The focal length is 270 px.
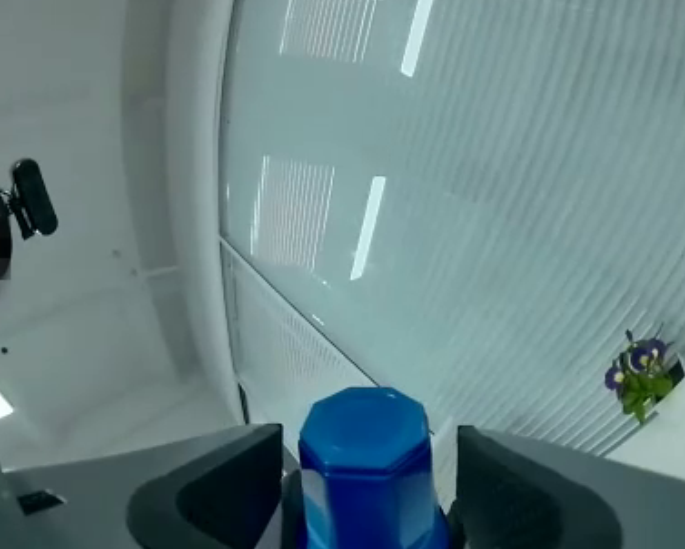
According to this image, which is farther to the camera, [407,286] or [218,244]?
[218,244]

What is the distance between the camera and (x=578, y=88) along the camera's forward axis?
0.897 feet

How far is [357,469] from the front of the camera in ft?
0.230

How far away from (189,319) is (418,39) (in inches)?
108.76

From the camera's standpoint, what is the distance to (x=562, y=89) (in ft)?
0.955

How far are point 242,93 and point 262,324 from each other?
3.168ft

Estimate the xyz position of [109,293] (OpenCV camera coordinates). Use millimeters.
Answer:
(-1900, 129, 1894)

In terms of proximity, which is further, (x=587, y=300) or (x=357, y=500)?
(x=587, y=300)

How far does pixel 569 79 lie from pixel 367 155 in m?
0.406

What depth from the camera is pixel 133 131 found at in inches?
61.14

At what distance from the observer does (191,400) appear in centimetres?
256.3

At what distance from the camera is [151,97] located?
1.525 metres

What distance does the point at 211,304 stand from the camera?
171.7 centimetres

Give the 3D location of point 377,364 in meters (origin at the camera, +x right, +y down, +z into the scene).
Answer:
(0.095, 0.253, 0.740)

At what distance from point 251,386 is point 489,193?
178.3 cm

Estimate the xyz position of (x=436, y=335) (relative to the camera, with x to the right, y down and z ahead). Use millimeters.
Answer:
(209, 135, 576)

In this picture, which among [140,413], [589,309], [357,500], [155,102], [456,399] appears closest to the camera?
[357,500]

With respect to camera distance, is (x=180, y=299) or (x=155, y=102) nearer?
(x=155, y=102)

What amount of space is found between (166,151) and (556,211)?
2291mm

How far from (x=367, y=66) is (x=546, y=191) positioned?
1.442 ft

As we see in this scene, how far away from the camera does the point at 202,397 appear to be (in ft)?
8.586

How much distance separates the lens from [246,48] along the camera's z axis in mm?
817

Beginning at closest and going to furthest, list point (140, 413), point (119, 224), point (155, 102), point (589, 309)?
point (589, 309) < point (155, 102) < point (119, 224) < point (140, 413)
